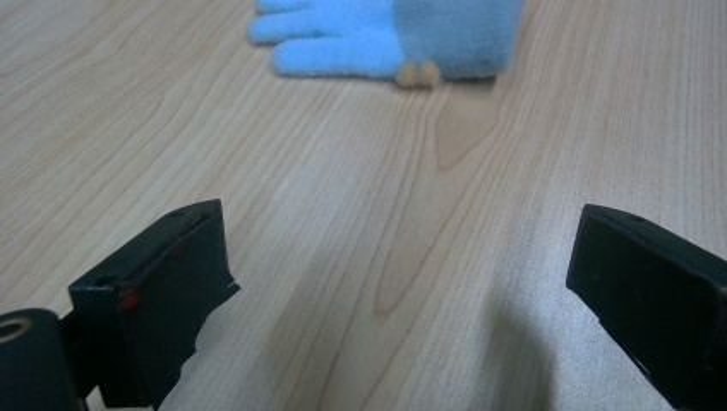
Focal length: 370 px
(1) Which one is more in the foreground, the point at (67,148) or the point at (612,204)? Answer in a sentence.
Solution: When the point at (67,148) and the point at (612,204) are compared by distance to the camera, the closer is the point at (612,204).
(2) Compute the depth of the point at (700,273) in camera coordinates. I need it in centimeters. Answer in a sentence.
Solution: Seen from the camera, the point at (700,273) lies at a depth of 5.8 cm.
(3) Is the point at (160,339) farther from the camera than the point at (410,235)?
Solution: no
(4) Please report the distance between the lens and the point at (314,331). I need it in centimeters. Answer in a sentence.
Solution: From the look of it, the point at (314,331) is 11.1 cm from the camera.
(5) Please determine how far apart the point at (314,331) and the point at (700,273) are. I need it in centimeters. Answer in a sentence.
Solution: From the point at (314,331) to the point at (700,273) it is 9.0 cm.
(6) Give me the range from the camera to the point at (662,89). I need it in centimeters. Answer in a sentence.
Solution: The z-distance from the camera to the point at (662,89) is 15.3 cm.
